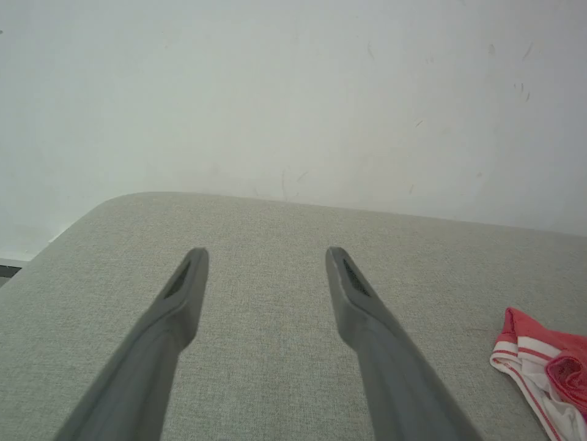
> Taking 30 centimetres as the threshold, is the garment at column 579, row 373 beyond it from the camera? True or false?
False
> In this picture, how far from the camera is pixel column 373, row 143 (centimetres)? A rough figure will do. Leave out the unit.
59
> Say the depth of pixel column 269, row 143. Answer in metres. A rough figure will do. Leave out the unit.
0.59
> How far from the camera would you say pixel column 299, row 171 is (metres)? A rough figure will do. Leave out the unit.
0.62
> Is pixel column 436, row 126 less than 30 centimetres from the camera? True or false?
False
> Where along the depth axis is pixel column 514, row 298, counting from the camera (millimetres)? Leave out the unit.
309
